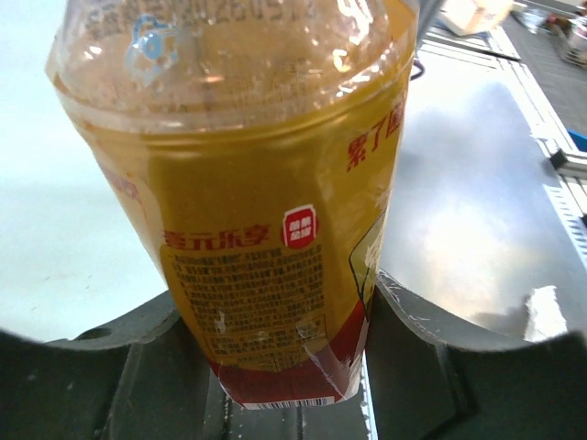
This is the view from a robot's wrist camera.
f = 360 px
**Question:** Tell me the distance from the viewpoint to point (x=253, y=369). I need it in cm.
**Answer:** Approximately 10.0 cm

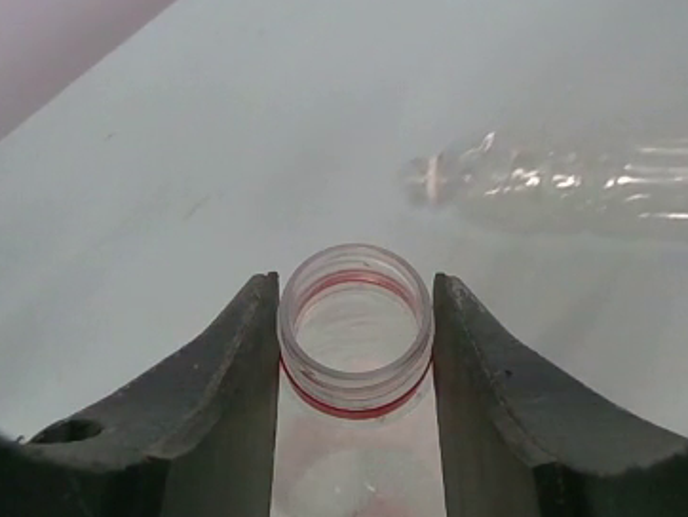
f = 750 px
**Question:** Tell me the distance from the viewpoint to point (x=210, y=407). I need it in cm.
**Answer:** Approximately 8.6 cm

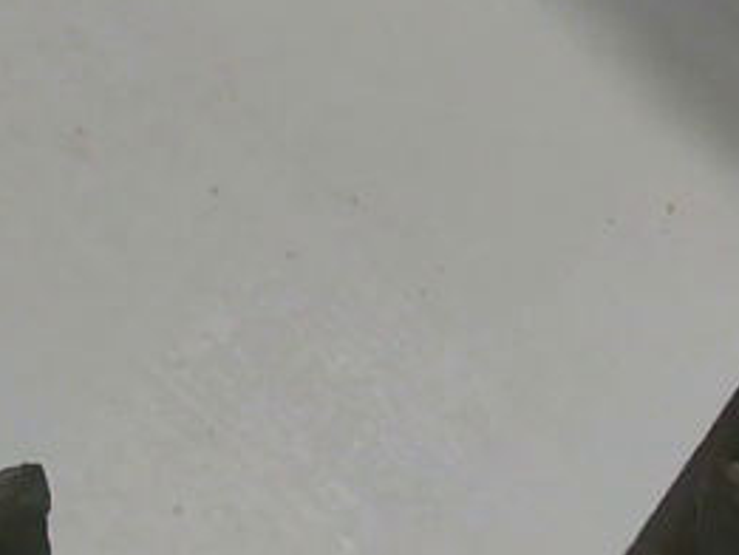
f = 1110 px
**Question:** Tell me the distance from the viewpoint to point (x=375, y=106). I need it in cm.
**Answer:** Approximately 34.9 cm

